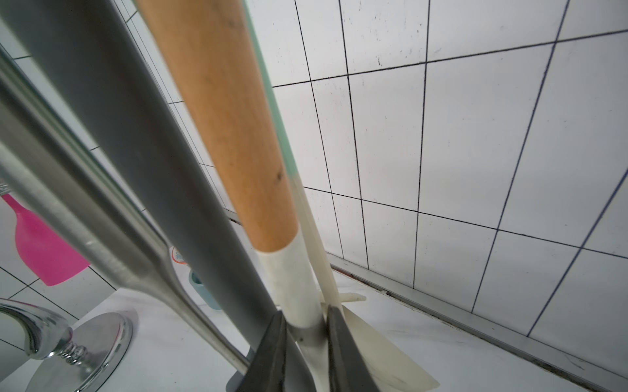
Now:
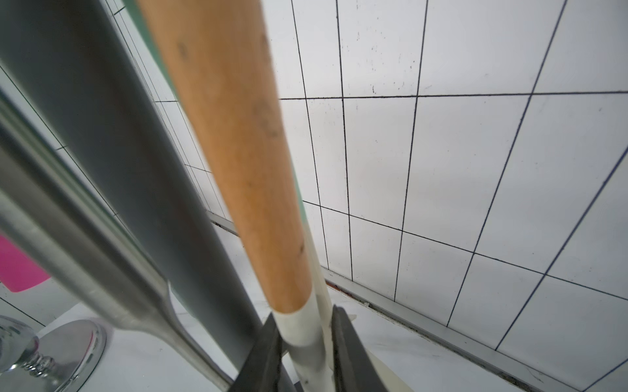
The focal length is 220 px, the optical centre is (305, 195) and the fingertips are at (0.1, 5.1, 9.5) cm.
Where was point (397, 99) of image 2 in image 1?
[405, 68]
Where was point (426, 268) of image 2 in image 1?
[446, 250]
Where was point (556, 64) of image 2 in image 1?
[582, 5]
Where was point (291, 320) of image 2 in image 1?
[276, 261]
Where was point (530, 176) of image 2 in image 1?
[558, 136]
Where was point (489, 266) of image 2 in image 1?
[516, 243]
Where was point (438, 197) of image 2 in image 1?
[455, 171]
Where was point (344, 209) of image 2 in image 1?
[356, 193]
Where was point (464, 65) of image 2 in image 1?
[477, 21]
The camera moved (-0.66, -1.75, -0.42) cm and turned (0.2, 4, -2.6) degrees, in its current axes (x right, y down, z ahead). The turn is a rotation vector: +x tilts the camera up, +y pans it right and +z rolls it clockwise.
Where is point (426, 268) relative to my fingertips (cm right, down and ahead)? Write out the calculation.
Match in image 1: (446, 250)
Lens distortion: small, but non-square pixels can throw off triangulation
Depth by eye ≈ 29.7 cm
Right of the camera ≈ 16.5 cm
Down from the camera ≈ 9.1 cm
Offset = (right, down, depth) - fingertips = (16.5, 9.1, 29.7) - (0.1, 5.1, 9.5) = (16.4, 4.0, 20.2) cm
If I closed now, would that point be between the fingertips? no
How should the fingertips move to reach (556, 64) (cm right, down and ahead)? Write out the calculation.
Match in image 1: (582, 5)
Lens distortion: small, but non-square pixels can throw off triangulation
Depth by eye ≈ 14.7 cm
Right of the camera ≈ 16.9 cm
Down from the camera ≈ -8.2 cm
Offset = (right, down, depth) - fingertips = (16.9, -8.2, 14.7) - (0.1, 5.1, 9.5) = (16.8, -13.3, 5.2) cm
If I closed now, would that point be between the fingertips? no
